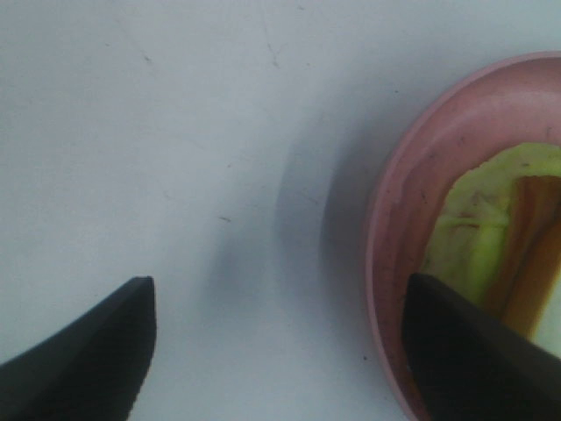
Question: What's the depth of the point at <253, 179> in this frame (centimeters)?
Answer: 21.3cm

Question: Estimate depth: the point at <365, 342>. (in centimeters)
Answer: 22.1cm

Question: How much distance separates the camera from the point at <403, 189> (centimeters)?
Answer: 21.7cm

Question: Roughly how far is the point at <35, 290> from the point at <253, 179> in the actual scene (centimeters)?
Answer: 10.9cm

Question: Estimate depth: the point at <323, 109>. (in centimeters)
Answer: 22.1cm

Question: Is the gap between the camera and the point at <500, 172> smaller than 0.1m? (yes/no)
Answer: no

